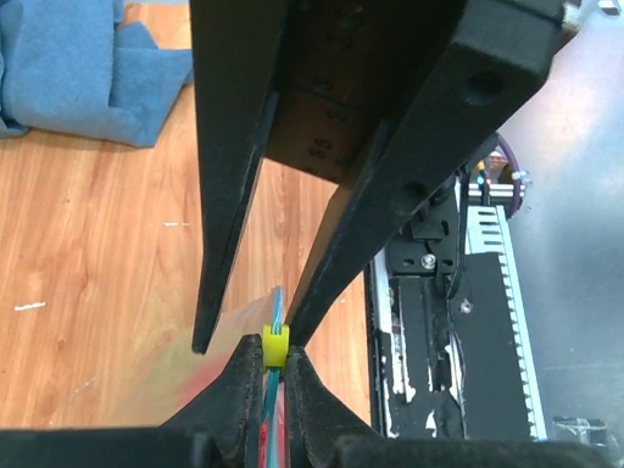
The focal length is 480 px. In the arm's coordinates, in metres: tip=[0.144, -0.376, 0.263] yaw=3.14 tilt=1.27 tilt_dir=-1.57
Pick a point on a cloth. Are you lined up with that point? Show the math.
Cloth: pixel (21, 62)
Going straight down, the gripper lands at: (280, 436)
Offset right in the picture ≈ -0.241 m
Offset up in the picture ≈ 0.312 m
Picture right, in the arm's axes = (cos(yaw), sin(yaw)) = (cos(3.14), sin(3.14)) = (-1.000, 0.002)
Picture up, in the arm's axes = (-sin(yaw), cos(yaw)) = (-0.002, -1.000)
Move = offset right × picture right + offset up × picture up = -0.241 × (-1.000, 0.002) + 0.312 × (-0.002, -1.000) = (0.240, -0.312) m
Goal = tip + move = (0.144, -0.376) + (0.240, -0.312) = (0.384, -0.688) m
Length of the move = √(0.240² + (-0.312)²) = 0.394 m
Lined up (within 0.02 m)? 0.394 ≥ 0.02, so no
